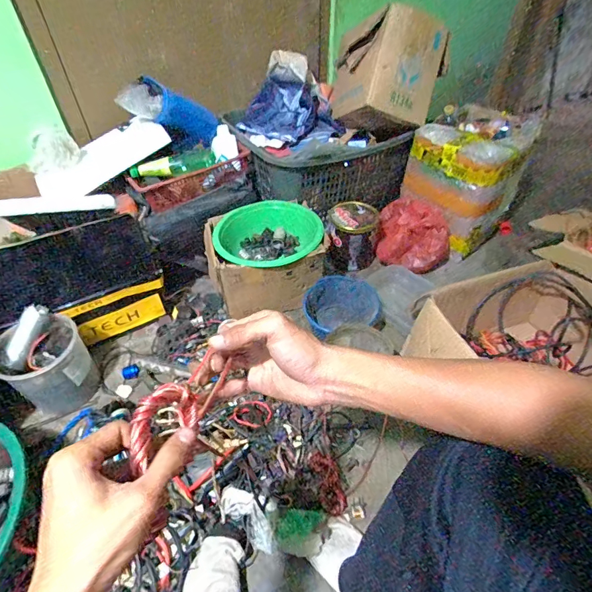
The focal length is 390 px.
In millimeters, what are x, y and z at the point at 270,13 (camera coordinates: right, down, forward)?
(-78, -863, 1183)

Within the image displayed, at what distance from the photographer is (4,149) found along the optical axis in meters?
0.96

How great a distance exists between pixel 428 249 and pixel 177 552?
948mm

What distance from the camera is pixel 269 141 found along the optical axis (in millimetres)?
1157

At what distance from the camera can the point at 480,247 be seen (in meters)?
1.19

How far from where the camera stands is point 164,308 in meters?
1.04

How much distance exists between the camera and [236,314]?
102.6 centimetres

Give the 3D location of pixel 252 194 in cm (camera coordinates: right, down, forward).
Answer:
(-12.7, -29.9, 113.7)

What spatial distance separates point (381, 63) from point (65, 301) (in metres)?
1.00

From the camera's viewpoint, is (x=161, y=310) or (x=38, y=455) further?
(x=161, y=310)

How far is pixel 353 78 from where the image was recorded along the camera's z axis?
1115 millimetres

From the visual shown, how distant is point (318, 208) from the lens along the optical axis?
1136 mm

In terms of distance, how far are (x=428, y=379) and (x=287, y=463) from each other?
51.2cm

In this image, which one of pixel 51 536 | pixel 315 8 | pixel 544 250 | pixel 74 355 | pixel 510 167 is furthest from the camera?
pixel 315 8

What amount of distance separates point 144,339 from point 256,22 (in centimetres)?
100.2

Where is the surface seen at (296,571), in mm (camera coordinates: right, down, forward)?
(1, 458, 644)

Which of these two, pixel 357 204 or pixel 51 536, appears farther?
pixel 357 204

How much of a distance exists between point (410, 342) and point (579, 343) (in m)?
0.38

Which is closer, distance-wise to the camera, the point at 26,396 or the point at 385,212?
the point at 26,396

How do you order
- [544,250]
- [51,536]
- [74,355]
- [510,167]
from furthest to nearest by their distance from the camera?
[510,167]
[544,250]
[74,355]
[51,536]

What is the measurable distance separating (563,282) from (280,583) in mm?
806

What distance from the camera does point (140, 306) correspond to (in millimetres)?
1016

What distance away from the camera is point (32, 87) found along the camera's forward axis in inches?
36.32
